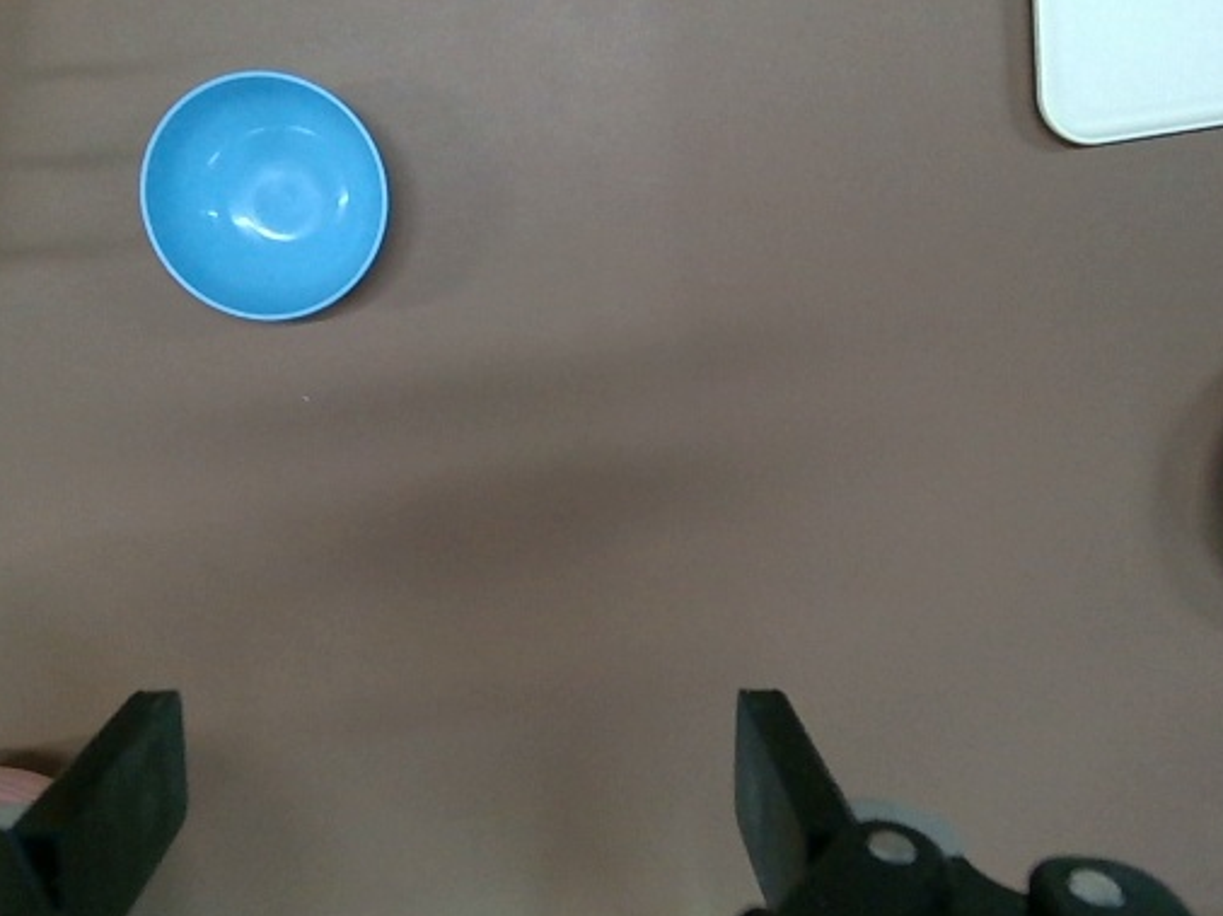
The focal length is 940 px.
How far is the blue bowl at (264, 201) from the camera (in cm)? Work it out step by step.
Real size ≈ 13.7 cm
Edge pixels: (264, 73), (264, 320)
Size in pixels = 320 - 73 = 247 px
Distance from the camera = focal length * real size / size in pixels = 940 * 13.7 / 247 = 52.1 cm
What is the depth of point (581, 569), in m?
0.612
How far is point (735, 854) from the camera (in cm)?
65.3
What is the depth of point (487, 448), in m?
0.596
